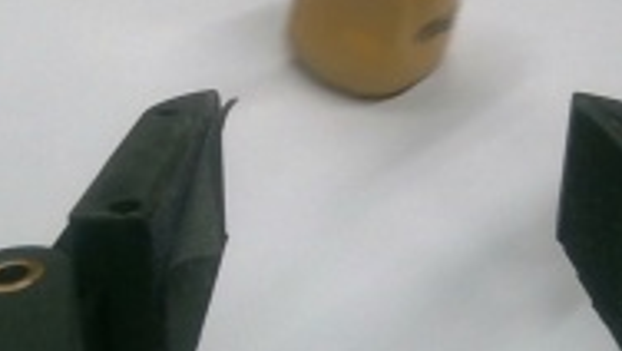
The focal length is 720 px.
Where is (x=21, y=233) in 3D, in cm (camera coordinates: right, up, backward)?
(-10.0, -2.0, -25.2)

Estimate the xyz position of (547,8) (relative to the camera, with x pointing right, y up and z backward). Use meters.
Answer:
(0.139, 0.098, -0.412)

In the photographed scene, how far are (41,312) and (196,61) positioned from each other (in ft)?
0.943

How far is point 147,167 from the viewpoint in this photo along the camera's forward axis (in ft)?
0.263

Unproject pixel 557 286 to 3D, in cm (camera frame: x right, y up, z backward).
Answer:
(8.7, -3.9, -25.7)

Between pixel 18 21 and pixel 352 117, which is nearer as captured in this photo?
pixel 352 117

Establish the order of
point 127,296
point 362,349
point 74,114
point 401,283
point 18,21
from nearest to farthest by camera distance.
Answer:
1. point 127,296
2. point 362,349
3. point 401,283
4. point 74,114
5. point 18,21

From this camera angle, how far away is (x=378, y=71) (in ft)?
1.027

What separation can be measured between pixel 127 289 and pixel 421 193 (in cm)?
22.2

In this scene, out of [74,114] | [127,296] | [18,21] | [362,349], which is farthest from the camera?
[18,21]

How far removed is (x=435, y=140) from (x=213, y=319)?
0.130 metres

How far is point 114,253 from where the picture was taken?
0.234 ft

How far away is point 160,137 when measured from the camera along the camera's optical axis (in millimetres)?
87

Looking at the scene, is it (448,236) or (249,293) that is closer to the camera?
(249,293)

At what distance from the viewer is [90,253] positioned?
71 millimetres

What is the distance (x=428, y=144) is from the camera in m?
0.309

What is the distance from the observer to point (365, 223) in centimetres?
27.1

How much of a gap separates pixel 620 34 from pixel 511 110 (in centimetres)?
11.3

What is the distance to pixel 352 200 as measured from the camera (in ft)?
0.915

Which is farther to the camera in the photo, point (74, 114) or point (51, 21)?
point (51, 21)

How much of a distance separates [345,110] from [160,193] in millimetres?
250

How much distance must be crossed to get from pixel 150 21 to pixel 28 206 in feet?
0.446

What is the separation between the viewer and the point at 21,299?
0.064m
